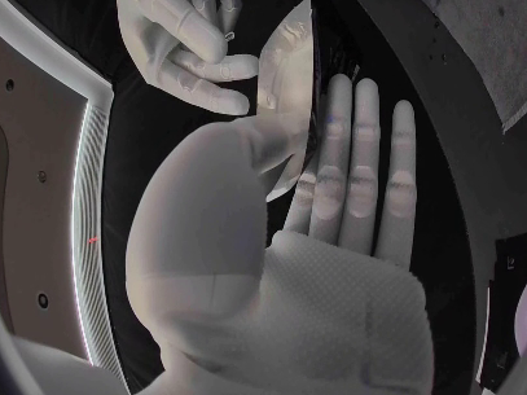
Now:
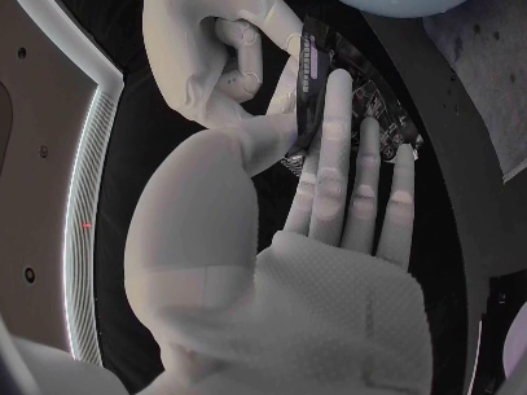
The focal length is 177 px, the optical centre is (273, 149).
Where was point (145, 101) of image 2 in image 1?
[135, 107]
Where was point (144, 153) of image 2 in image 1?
[139, 158]
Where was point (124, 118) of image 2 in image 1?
[117, 128]
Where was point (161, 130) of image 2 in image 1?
[153, 132]
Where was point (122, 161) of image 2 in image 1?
[119, 170]
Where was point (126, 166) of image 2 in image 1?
[123, 175]
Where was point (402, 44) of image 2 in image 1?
out of view
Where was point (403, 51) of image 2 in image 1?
[380, 5]
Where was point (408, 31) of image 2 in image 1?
out of view
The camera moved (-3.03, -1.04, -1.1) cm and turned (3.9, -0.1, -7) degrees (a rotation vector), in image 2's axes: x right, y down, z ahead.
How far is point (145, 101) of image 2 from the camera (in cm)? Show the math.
Same point in image 1: (135, 107)
Lens distortion: too large to triangulate
Depth by eye ≈ 93.6 cm
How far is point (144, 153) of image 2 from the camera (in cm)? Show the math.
Same point in image 1: (139, 158)
Lens distortion: too large to triangulate
Depth by eye ≈ 80.1 cm
